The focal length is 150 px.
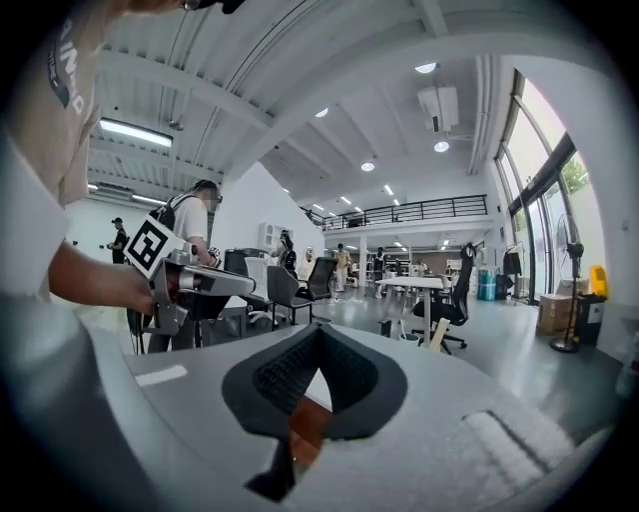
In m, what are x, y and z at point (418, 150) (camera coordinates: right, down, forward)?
(3.829, -3.915, 4.611)

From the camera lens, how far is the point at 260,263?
1732 millimetres

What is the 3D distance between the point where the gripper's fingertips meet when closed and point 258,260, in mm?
1791

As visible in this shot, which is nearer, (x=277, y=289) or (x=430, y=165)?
(x=277, y=289)

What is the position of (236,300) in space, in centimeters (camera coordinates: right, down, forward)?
(-78.2, 45.6, 127.6)

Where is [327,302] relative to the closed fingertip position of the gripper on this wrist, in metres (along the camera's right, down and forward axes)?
(0.195, 1.130, 3.314)

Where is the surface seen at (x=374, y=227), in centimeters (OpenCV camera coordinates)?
(228.6, -100.5, 605.4)

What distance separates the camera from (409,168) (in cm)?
530.7

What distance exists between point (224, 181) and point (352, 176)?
19.298ft

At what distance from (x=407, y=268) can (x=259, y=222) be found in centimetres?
555.2

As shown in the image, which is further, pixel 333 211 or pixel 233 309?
pixel 333 211

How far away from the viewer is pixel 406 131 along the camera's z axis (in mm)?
3937

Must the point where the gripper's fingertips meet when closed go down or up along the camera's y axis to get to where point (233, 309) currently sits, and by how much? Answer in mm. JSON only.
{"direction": "down", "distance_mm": 427}

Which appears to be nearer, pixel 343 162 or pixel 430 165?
pixel 430 165

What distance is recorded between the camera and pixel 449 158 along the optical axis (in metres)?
4.215

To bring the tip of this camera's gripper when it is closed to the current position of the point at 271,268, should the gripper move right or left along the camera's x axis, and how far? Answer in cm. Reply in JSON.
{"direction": "left", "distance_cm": 50.4}

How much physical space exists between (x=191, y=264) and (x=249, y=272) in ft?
6.188

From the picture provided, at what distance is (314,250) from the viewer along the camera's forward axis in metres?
5.322

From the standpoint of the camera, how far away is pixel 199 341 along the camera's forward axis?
1.330m

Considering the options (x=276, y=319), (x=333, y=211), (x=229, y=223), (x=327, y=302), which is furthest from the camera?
(x=333, y=211)

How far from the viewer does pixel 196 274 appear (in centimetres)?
17.1

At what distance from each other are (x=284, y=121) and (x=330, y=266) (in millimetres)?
1832

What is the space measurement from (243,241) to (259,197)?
1.236m

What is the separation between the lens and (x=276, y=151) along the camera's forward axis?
5699mm

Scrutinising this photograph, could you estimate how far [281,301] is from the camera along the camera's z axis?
4.985 ft

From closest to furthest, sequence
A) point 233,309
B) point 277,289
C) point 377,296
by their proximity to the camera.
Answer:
point 233,309
point 277,289
point 377,296

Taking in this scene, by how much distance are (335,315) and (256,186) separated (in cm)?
355.5
